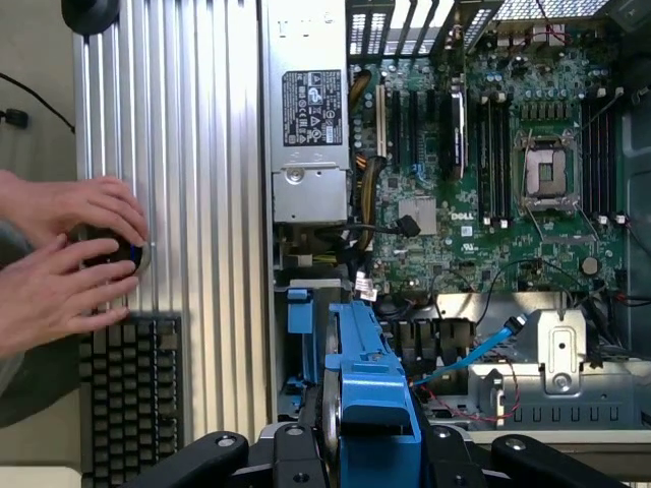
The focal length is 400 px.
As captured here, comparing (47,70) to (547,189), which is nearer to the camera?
(547,189)

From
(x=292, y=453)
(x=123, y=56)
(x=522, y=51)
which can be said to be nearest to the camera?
(x=292, y=453)

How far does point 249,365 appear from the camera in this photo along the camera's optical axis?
51.8 centimetres

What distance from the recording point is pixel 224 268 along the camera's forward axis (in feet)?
1.700

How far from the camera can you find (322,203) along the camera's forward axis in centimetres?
34.4

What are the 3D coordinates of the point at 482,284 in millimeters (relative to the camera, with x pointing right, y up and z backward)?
(192, -43, -487)

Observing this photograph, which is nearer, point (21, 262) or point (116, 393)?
point (21, 262)

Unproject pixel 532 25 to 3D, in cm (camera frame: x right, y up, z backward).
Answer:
(23.6, 25.3, -44.9)

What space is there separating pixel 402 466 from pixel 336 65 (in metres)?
0.317

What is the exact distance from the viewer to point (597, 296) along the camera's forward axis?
1.585 ft

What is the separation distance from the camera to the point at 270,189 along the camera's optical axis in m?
0.342

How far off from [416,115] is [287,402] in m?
0.353

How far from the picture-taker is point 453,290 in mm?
487

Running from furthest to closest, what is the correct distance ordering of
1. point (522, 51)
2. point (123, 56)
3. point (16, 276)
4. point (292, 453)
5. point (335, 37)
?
1. point (123, 56)
2. point (522, 51)
3. point (16, 276)
4. point (335, 37)
5. point (292, 453)

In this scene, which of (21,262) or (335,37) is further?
(21,262)

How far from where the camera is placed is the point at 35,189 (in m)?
0.438

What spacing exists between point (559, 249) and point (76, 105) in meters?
0.641

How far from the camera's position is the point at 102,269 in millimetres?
438

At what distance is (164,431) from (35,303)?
0.214 m

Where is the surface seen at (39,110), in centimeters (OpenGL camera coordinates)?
(-105.4, 51.1, -146.0)

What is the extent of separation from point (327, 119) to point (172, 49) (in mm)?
305

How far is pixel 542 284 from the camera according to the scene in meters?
0.480

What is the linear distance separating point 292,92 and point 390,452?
304 millimetres
